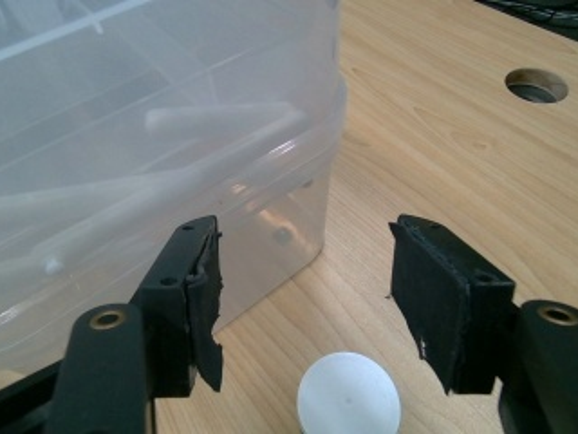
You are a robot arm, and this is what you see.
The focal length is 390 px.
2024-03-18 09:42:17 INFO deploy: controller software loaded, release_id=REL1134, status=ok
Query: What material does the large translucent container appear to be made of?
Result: Translucent plastic.
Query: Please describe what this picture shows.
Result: The picture shows two black gripper fingers above a table with a light wood-grain surface, with a round white object between them and a translucent container holding white rod-like items to the left.
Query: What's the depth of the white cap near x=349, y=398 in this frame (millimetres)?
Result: 153 mm
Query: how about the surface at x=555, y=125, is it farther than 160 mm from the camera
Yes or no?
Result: Yes
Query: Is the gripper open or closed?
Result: The gripper is open.
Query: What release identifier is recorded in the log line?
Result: The recorded release identifier is REL1134.
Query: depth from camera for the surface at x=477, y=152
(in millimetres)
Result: 301 mm
